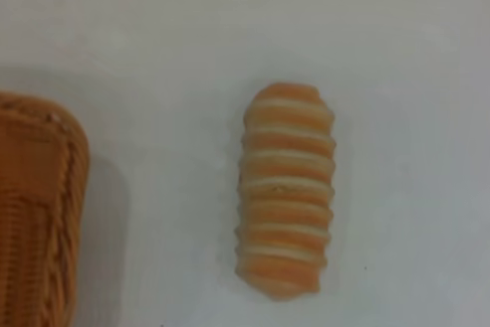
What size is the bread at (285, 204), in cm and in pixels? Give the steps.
Actual size ~ 14.8 cm
Edges: (281, 298), (291, 83)
Size in pixels = sqrt((291 - 281)**2 + (298 - 83)**2) = 215 px
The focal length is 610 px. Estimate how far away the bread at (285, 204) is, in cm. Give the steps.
Depth = focal length * actual size / size in pixels = 610 * 14.8 / 215 = 42.0 cm
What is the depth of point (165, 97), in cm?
45.4
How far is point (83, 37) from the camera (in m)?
0.47
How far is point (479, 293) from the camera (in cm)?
41.6
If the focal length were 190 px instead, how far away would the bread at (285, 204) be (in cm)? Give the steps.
Depth = focal length * actual size / size in pixels = 190 * 14.8 / 215 = 13.1 cm
